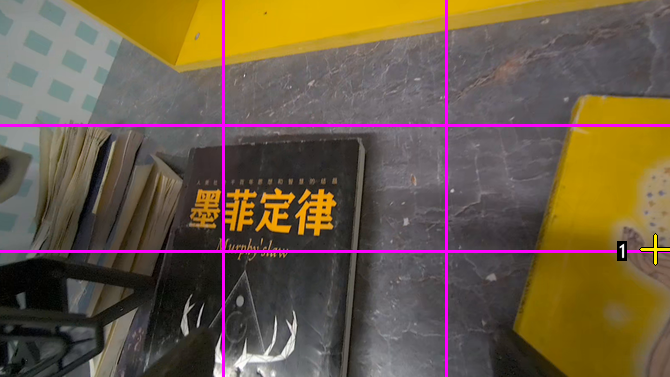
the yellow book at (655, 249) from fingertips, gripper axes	right: 11.6 cm; up: 1.9 cm; forward: 2.2 cm
